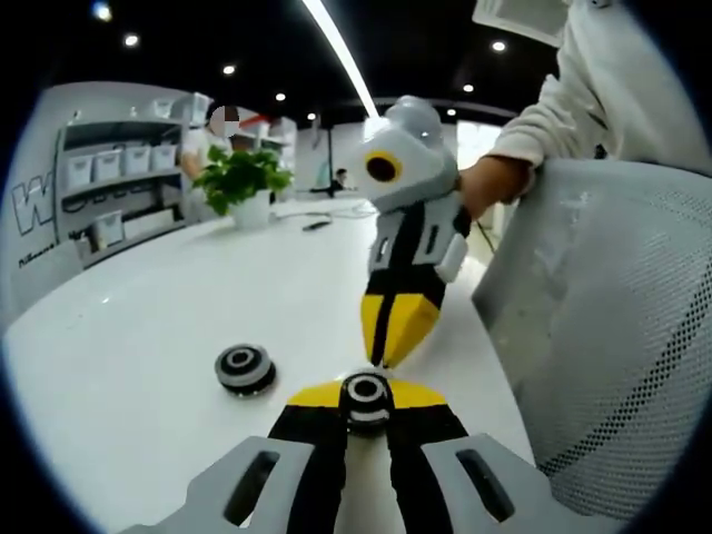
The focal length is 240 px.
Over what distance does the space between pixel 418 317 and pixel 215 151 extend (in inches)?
32.75

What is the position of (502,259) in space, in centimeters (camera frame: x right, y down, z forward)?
(16.3, -1.6, 24.0)

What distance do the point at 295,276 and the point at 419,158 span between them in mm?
241

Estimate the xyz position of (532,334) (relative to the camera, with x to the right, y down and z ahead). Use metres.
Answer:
(0.159, 0.057, 0.174)

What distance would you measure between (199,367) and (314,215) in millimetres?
851

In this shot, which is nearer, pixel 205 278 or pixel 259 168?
pixel 205 278

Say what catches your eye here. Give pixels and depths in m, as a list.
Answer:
- metal wheel (366, 396): 0.120 m

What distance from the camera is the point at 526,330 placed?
18.3 centimetres

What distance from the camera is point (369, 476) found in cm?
8.5

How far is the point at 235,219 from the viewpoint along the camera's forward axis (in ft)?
2.385

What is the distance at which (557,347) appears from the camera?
137 millimetres

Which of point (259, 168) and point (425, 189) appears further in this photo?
point (259, 168)

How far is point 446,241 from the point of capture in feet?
0.482

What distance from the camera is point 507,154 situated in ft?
0.648

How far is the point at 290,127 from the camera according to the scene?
12.972ft

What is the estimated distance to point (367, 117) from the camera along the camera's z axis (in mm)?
4481

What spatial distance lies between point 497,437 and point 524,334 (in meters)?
0.124

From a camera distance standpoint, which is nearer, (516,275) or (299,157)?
(516,275)
